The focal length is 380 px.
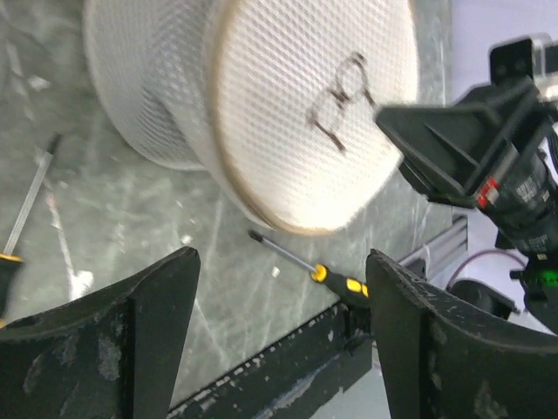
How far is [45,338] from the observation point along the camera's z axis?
0.208 feet

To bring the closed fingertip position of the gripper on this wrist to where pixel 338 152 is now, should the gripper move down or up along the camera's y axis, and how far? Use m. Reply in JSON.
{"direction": "up", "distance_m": 0.052}

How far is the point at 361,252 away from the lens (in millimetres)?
474

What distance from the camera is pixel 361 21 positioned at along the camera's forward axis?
0.205 meters

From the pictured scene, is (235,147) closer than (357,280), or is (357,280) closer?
(235,147)

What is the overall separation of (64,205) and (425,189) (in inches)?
9.90

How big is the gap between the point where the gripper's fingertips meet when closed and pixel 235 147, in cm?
5.7

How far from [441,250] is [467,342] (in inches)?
24.99

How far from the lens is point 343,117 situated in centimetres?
21.5

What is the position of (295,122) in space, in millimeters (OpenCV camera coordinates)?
(9, -44, 193)

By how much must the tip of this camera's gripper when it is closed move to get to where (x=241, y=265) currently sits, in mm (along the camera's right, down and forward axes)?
(-34, 33, 196)

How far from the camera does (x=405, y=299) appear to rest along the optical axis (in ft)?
0.301

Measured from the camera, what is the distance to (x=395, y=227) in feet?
1.733

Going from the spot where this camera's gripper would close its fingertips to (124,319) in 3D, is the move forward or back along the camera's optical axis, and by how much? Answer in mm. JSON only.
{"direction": "back", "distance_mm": 63}

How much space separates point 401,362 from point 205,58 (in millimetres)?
138

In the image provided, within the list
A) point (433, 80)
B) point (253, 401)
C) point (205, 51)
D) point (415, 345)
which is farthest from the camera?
point (433, 80)

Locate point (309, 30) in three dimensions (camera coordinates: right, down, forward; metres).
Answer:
(0.015, -0.088, 0.184)

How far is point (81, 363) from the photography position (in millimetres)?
69

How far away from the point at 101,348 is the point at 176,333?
48 mm

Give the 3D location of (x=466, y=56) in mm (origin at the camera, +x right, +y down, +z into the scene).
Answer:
(325, -264, 632)

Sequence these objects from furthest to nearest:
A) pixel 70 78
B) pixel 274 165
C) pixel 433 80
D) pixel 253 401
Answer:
1. pixel 433 80
2. pixel 253 401
3. pixel 70 78
4. pixel 274 165

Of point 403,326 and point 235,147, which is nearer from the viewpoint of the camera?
point 403,326

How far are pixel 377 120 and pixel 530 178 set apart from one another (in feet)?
0.408

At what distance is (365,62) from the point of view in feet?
0.712

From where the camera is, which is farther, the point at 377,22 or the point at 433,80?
the point at 433,80

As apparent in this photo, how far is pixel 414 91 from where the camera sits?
25.3 cm

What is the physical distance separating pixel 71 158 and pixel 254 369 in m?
0.250
